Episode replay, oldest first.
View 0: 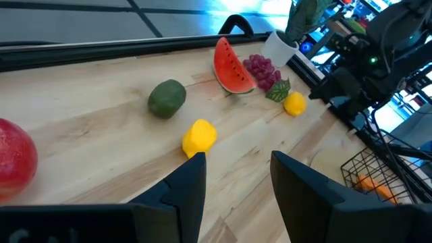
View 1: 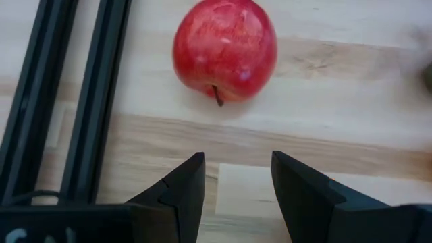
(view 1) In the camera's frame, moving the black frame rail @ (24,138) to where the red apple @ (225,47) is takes 17.0 centimeters right, 6.3 centimeters up and 3.9 centimeters back.
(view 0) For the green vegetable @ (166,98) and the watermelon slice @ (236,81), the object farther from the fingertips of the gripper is the watermelon slice.
